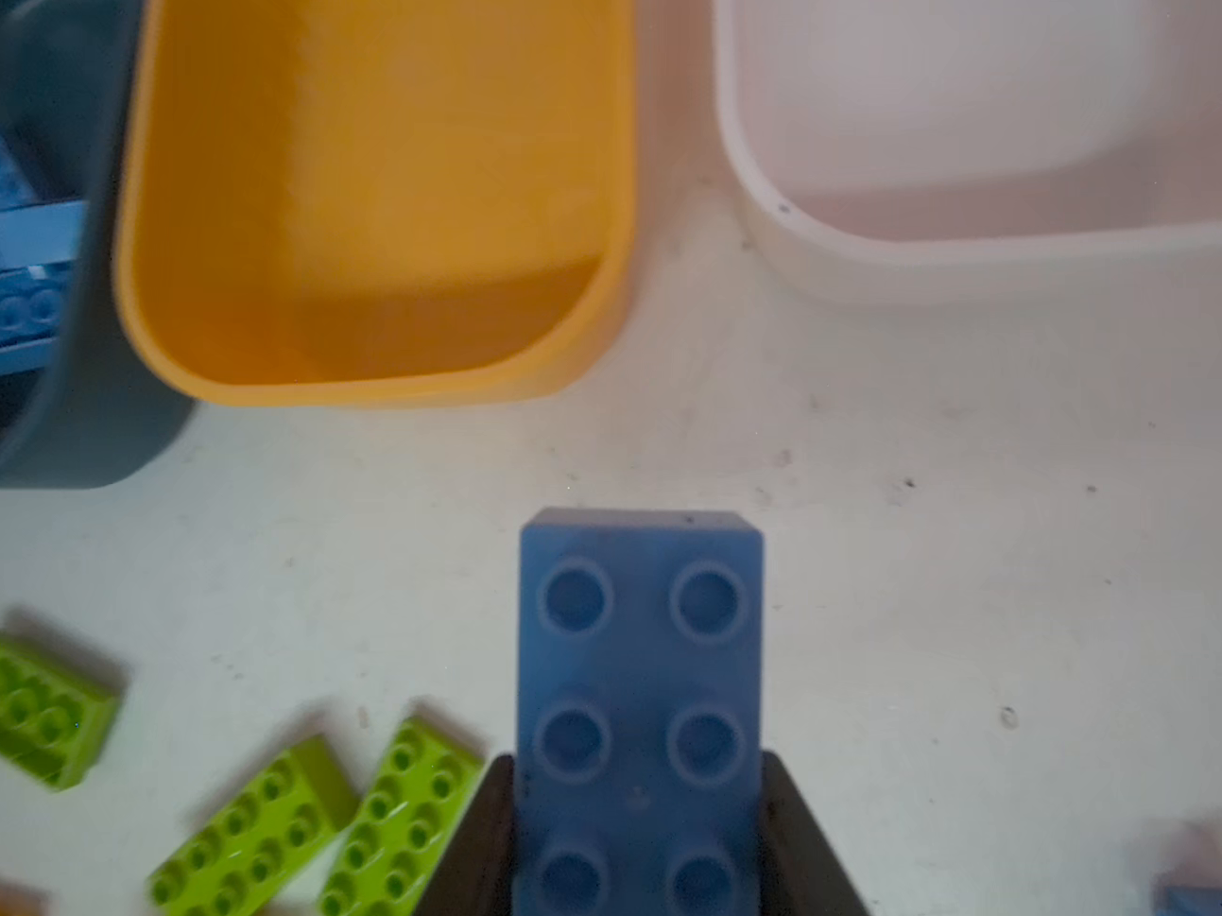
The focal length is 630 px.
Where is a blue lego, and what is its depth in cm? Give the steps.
Position in the image: (641, 590)
Edge pixels: (518, 753), (760, 757)
Apparent size = sqrt((760 - 518)^2 + (757 - 753)^2) = 242 px
Actual size: about 3.0 cm
Distance = focal length * actual size / apparent size = 630 * 3.0 / 242 = 7.8 cm
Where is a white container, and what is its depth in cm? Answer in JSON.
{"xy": [1044, 66], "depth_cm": 22.8}
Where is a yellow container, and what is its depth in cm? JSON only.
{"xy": [376, 197], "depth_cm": 25.9}
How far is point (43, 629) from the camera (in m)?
0.256
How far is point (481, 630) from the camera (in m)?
0.228
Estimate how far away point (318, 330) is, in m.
0.252
